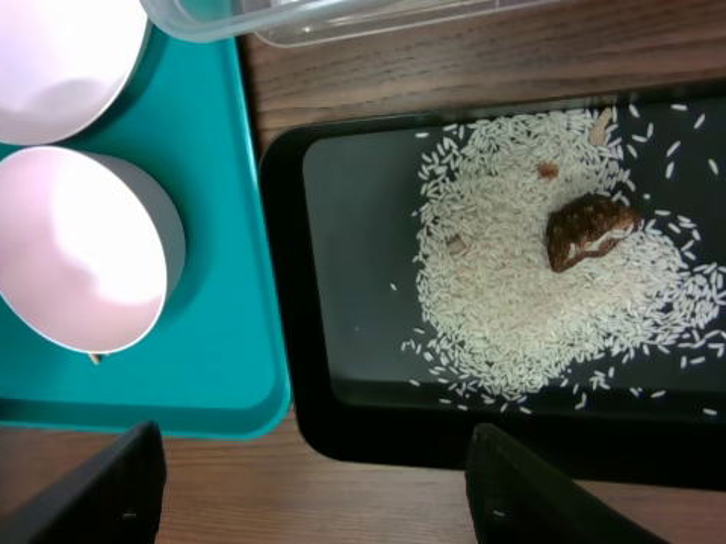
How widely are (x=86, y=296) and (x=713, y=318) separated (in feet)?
1.142

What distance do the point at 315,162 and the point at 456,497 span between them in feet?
0.766

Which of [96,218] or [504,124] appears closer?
[504,124]

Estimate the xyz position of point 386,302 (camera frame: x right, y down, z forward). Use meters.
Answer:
(0.012, 0.018, 0.283)

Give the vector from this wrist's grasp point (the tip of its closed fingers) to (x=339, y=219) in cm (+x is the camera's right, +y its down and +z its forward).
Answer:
(-0.4, -6.3, 17.6)

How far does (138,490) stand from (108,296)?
25.3 centimetres

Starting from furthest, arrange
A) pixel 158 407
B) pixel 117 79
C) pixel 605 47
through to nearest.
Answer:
pixel 158 407, pixel 117 79, pixel 605 47

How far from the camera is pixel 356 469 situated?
334 mm

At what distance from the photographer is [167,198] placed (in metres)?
0.271

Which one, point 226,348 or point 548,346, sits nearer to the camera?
point 548,346

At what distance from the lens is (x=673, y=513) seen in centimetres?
30.3

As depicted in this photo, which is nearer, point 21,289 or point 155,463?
point 155,463

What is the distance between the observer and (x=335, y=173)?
0.261m

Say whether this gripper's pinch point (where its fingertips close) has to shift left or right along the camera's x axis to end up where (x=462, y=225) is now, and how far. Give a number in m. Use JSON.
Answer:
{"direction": "right", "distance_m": 0.060}

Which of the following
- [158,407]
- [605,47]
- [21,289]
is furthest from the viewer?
[158,407]

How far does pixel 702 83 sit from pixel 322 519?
0.340 m

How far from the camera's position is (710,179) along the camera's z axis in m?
0.235

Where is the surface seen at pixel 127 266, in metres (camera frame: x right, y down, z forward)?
(-0.147, -0.003, 0.292)

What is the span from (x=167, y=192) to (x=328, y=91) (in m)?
0.113

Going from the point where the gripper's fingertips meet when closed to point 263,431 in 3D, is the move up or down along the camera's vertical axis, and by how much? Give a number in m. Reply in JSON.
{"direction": "down", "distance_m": 0.069}

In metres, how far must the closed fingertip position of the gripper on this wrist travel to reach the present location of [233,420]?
0.253

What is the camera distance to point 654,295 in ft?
0.843

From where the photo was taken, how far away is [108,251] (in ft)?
0.960

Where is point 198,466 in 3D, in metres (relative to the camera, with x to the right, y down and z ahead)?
(-0.124, 0.147, 0.360)

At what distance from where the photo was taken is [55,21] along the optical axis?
25.2 centimetres

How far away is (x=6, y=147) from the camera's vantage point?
0.945 ft

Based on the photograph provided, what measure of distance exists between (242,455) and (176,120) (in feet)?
0.768
